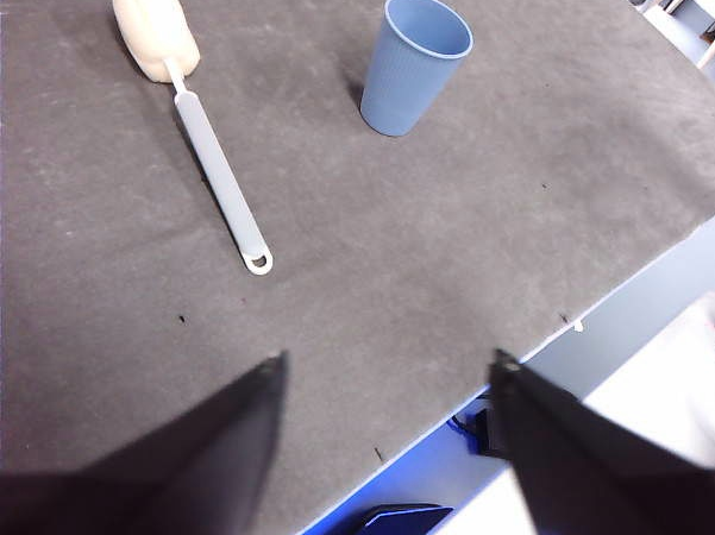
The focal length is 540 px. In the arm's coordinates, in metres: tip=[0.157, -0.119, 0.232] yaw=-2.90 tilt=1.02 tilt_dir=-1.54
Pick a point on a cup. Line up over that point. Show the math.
Cup: at (416, 74)
Where the gripper would land: (259, 531)
Error right in the picture ≈ 0.076 m
Error up in the picture ≈ 0.345 m
Picture right, in the arm's axes = (cos(yaw), sin(yaw)) = (cos(-2.90), sin(-2.90)) = (-0.971, -0.239)
Picture up, in the arm's axes = (-sin(yaw), cos(yaw)) = (0.239, -0.971)
Move = error right × picture right + error up × picture up = 0.076 × (-0.971, -0.239) + 0.345 × (0.239, -0.971) = (0.009, -0.353) m
New position = tip + move = (0.157, -0.119) + (0.009, -0.353) = (0.166, -0.472) m
Distance to move = √(0.009² + (-0.353)²) = 0.353 m
Lined up to begin with (within 0.02 m)? 0.353 ≥ 0.02, so no
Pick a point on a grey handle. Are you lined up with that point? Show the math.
Grey handle: at (257, 258)
Where the gripper would land: (259, 531)
Error right in the picture ≈ -0.027 m
Error up in the picture ≈ 0.179 m
Picture right, in the arm's axes = (cos(yaw), sin(yaw)) = (cos(-2.90), sin(-2.90)) = (-0.971, -0.239)
Picture up, in the arm's axes = (-sin(yaw), cos(yaw)) = (0.239, -0.971)
Move = error right × picture right + error up × picture up = -0.027 × (-0.971, -0.239) + 0.179 × (0.239, -0.971) = (0.069, -0.167) m
New position = tip + move = (0.157, -0.119) + (0.069, -0.167) = (0.226, -0.286) m
Distance to move = √(0.069² + (-0.167)²) = 0.181 m
Lined up (within 0.02 m)? 0.181 ≥ 0.02, so no
